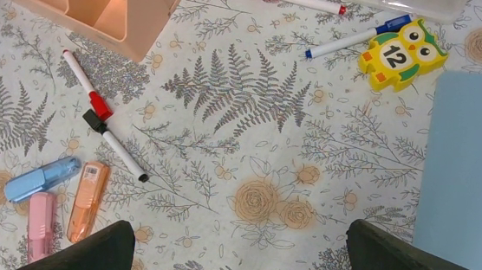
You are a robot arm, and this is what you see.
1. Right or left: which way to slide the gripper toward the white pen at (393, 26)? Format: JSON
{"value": "right"}
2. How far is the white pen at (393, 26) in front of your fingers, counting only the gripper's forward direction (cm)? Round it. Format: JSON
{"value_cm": 27}
